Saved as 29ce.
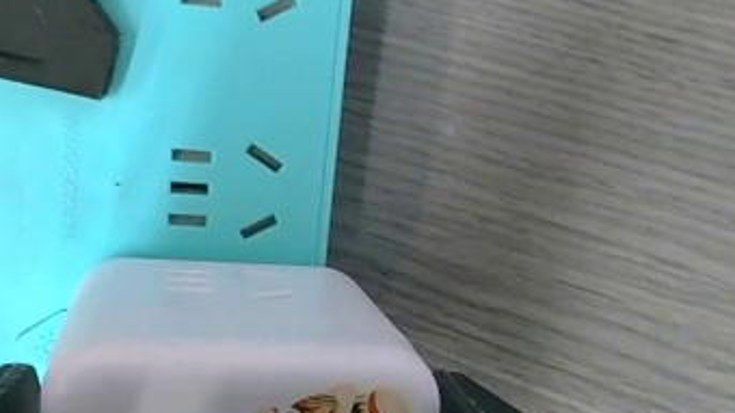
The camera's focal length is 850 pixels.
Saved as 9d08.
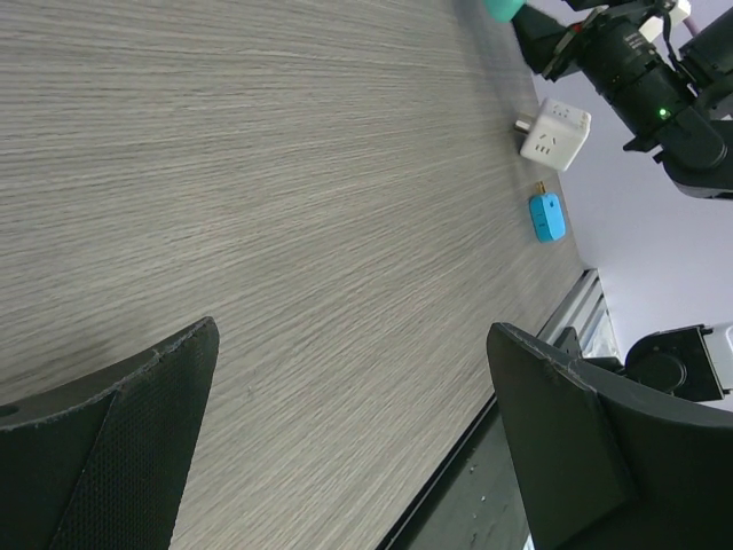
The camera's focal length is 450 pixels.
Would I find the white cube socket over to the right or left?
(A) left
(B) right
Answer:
(B) right
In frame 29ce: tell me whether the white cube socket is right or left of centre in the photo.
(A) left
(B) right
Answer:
(A) left
